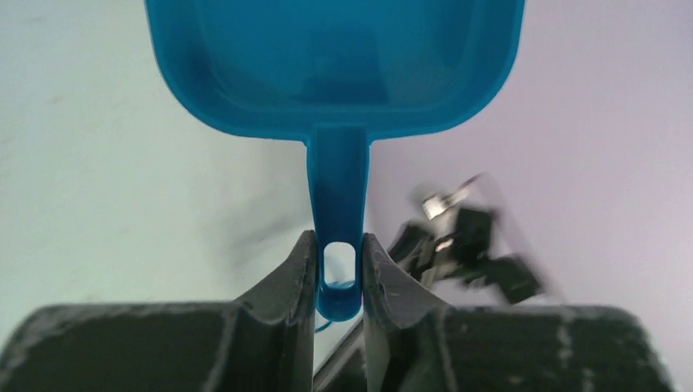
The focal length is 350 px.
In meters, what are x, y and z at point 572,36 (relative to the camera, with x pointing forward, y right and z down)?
(0.645, 0.416, -0.299)

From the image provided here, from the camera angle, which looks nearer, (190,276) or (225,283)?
(190,276)

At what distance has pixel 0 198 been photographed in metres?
0.276

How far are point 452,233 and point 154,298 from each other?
0.386 metres

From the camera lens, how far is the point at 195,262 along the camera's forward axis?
42.0 centimetres

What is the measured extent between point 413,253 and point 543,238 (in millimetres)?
411

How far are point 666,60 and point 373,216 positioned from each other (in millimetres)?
635

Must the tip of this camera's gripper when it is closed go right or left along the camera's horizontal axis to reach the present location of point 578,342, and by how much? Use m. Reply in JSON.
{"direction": "right", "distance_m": 0.023}

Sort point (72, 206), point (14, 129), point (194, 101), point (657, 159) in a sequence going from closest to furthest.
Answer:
point (194, 101) < point (14, 129) < point (72, 206) < point (657, 159)

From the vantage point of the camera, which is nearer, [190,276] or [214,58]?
[214,58]

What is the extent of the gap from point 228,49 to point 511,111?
714 mm

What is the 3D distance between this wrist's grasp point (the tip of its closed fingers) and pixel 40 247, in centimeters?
29.5

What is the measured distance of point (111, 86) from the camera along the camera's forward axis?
362mm

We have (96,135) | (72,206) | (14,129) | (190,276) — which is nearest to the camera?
(14,129)

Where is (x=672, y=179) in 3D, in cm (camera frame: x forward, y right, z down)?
(62.5, 58.2, -3.3)

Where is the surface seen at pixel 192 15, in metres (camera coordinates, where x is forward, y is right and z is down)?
(0.117, -0.052, -0.061)

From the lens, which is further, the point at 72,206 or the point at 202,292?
the point at 202,292

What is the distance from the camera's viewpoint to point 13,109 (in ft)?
0.952

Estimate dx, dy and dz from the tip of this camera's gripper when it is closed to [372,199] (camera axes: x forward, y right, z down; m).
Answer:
(0.746, 0.062, -0.012)

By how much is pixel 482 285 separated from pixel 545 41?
0.490 metres

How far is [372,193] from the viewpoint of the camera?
0.893m

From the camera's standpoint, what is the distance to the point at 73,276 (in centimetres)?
31.0

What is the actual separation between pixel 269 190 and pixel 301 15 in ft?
1.470

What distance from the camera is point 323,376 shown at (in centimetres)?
61.6

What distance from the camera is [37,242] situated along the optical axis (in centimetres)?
29.1

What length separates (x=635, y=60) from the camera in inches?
24.15

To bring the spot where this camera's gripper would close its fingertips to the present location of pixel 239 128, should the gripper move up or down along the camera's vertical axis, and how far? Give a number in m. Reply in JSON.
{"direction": "up", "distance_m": 0.040}
